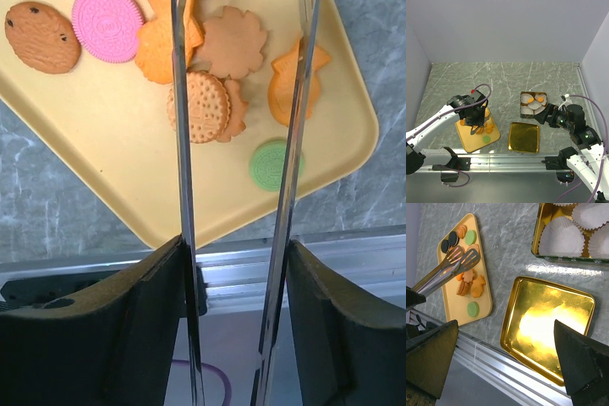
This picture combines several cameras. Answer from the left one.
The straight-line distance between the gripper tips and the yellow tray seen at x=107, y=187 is 0.172 metres.
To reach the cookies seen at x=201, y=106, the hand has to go left.
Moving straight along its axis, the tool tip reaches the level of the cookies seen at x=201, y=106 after 0.112 metres.
